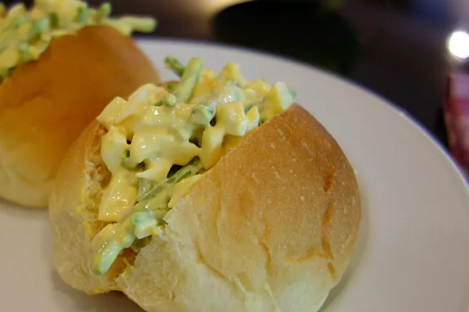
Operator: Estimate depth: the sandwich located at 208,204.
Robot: about 206 mm
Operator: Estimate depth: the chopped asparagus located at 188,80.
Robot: about 234 mm
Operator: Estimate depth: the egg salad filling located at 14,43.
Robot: about 274 mm
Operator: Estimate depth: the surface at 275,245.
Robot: about 209 mm
